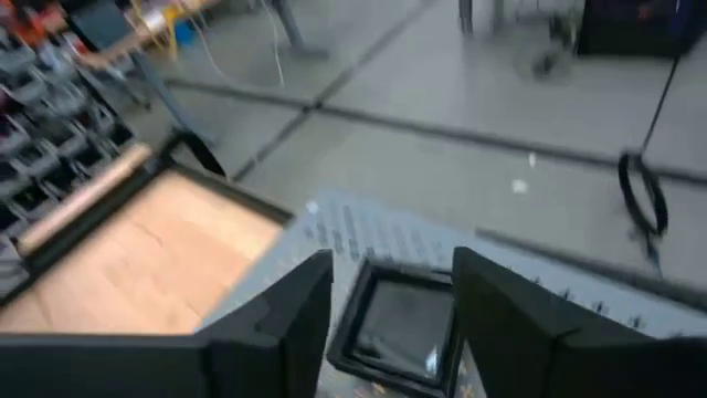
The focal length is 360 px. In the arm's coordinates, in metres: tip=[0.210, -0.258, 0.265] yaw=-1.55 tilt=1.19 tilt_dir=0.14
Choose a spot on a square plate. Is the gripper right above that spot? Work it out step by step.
Square plate: at (404, 321)
Going straight down, the gripper lands at: (432, 367)
Error right in the image ≈ -0.010 m
Error up in the image ≈ 0.024 m
Image right, in the arm's axes = (cos(yaw), sin(yaw)) = (cos(-1.55), sin(-1.55)) = (0.021, -1.000)
Image up, in the arm's axes = (-sin(yaw), cos(yaw)) = (1.000, 0.021)
Move = error right × image right + error up × image up = -0.010 × (0.021, -1.000) + 0.024 × (1.000, 0.021) = (0.024, 0.011) m
Goal = tip + move = (0.210, -0.258) + (0.024, 0.011) = (0.234, -0.247) m
Distance to move = √(0.024² + 0.011²) = 0.026 m
Lined up (within 0.02 m)? 0.026 ≥ 0.02, so no
